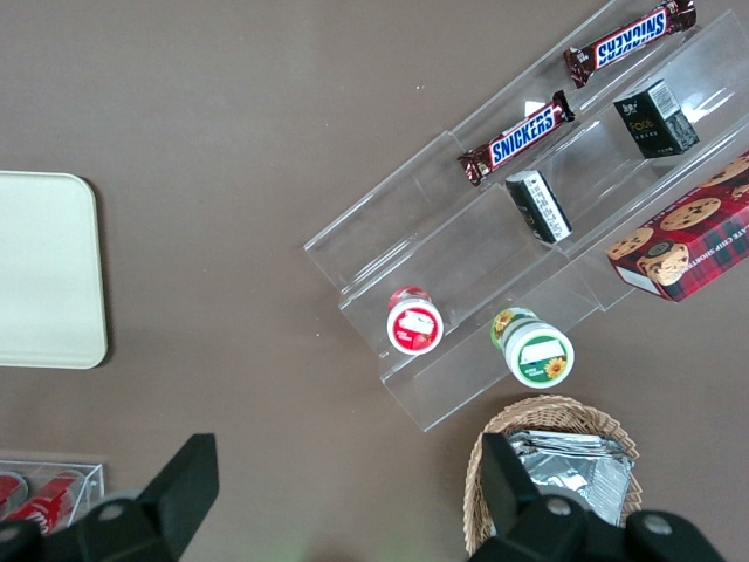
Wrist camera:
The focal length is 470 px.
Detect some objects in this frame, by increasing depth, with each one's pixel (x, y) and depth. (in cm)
1. white red-labeled bottle: [414, 324]; 40.4 cm
2. chocolate candy bar: [529, 190]; 43.2 cm
3. chocolate candy bar: [481, 160]; 50.6 cm
4. silver foil package: [597, 468]; 58.5 cm
5. clear plastic bin: [471, 248]; 60.2 cm
6. wicker basket: [550, 412]; 62.2 cm

